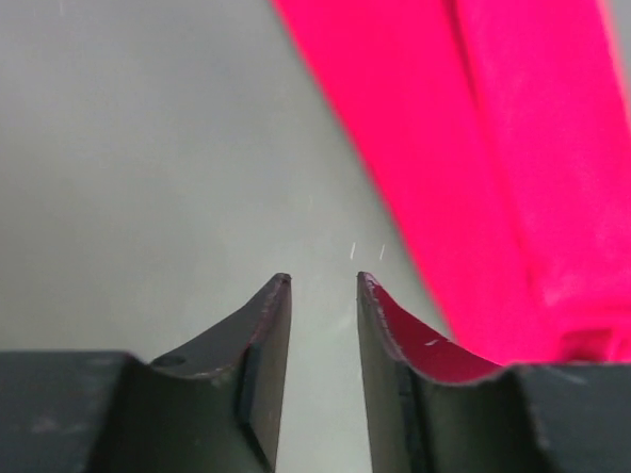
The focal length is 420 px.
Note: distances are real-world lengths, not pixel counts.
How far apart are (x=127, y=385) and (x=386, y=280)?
0.882 feet

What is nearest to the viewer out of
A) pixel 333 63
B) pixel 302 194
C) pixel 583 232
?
pixel 333 63

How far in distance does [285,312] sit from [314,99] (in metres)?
0.175

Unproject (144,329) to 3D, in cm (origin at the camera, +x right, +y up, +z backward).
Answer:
(-11.2, -6.1, -27.4)

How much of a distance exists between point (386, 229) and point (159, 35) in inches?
7.27

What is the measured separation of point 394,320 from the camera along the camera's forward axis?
9.8cm

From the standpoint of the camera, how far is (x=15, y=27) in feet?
0.739

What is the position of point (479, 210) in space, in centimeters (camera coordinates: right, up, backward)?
(11.1, 1.8, -28.1)

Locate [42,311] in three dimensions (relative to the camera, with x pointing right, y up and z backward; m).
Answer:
(-0.171, -0.047, -0.261)

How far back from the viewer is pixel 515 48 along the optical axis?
267mm

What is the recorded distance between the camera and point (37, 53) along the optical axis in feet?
0.753

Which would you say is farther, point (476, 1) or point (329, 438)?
point (329, 438)

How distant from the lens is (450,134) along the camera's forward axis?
0.269m

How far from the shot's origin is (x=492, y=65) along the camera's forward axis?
0.874ft

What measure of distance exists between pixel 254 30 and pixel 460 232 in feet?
0.610

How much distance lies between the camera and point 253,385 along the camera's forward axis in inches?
2.85

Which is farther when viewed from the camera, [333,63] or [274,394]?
[333,63]

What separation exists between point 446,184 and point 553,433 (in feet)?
0.852

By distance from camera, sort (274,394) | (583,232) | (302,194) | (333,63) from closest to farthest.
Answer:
(274,394), (333,63), (302,194), (583,232)

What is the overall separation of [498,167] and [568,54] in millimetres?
92

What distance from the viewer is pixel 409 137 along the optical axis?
0.267 meters

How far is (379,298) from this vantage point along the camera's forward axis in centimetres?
11.4

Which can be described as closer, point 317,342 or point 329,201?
point 329,201
